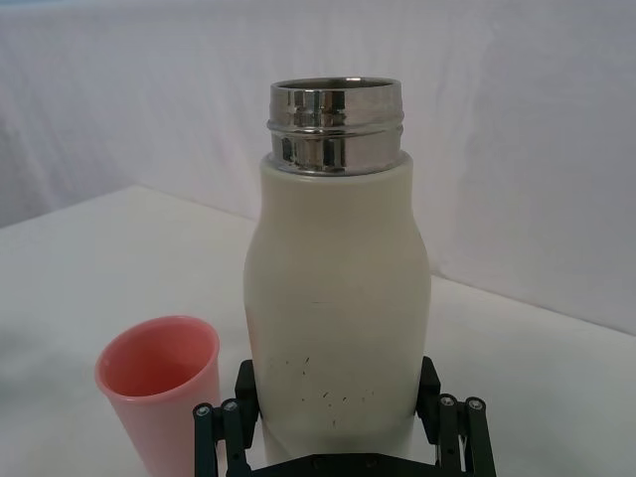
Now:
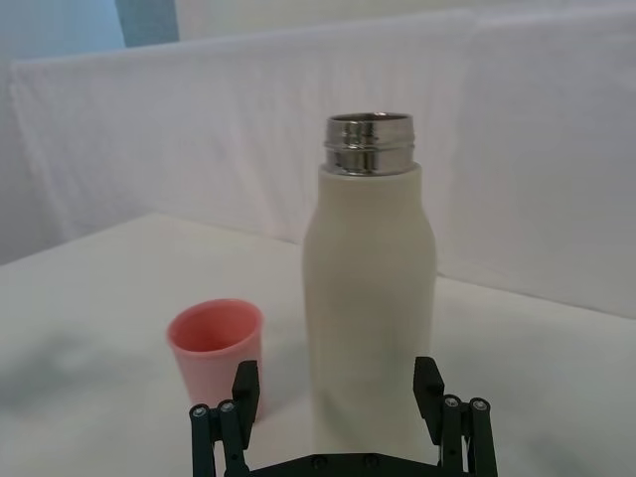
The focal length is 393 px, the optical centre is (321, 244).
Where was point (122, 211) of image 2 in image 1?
[102, 180]
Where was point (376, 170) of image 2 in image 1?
[344, 166]
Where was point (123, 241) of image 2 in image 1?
[97, 215]
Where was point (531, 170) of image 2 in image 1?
[557, 151]
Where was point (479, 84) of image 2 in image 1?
[501, 42]
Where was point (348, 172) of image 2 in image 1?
[302, 169]
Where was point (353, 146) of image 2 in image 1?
[308, 129]
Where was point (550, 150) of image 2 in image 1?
[583, 127]
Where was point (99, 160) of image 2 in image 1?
[75, 123]
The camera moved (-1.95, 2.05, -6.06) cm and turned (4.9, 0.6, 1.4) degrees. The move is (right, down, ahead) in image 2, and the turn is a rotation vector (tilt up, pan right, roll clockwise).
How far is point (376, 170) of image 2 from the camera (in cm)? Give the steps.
Same point in image 1: (344, 166)
Lens distortion: small
Corrected for the turn = (344, 166) rotated by (-4.9, -0.6, -1.4) degrees = (338, 200)
Disparity in x = 338 - 376 = -38 px
Pixels from centre = 338 - 321 = 17 px
Depth = (focal length × move right - pixels from centre × move ahead) / disparity = (393 × (-1.95) - 17 × (-6.06)) / (-38) = (-766.35 - (-103.02)) / (-38) = -663.33 / (-38) = 17.5 cm
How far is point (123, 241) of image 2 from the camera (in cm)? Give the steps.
Same point in image 1: (97, 215)
Lens distortion: small
Corrected for the turn = (97, 215) rotated by (-4.9, -0.6, -1.4) degrees = (92, 254)
Disparity in x = 92 - 123 = -31 px
Pixels from centre = 92 - 321 = -229 px
Depth = (focal length × move right - pixels from centre × move ahead) / disparity = (393 × (-1.95) - (-229) × (-6.06)) / (-31) = (-766.35 - 1387.74) / (-31) = -2154.09 / (-31) = 69.5 cm
